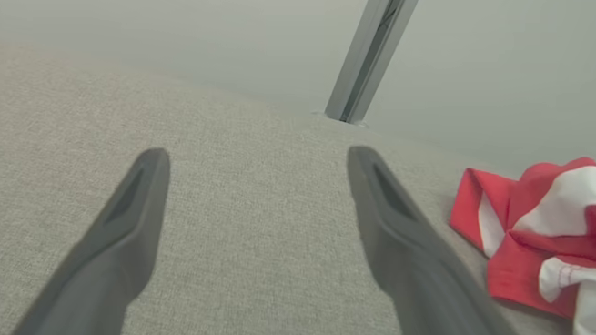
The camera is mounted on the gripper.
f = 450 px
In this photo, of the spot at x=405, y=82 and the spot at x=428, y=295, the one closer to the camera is the spot at x=428, y=295.
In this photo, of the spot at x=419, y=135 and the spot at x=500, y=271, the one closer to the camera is the spot at x=500, y=271.
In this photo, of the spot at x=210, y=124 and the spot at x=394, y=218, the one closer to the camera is the spot at x=394, y=218.
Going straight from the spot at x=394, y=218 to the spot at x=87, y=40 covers 72.1 cm.
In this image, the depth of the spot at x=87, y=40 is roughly 67.8 cm.
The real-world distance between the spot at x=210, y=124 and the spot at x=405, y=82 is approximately 45.8 cm.
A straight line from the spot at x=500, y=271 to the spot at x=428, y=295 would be 25.4 cm long.
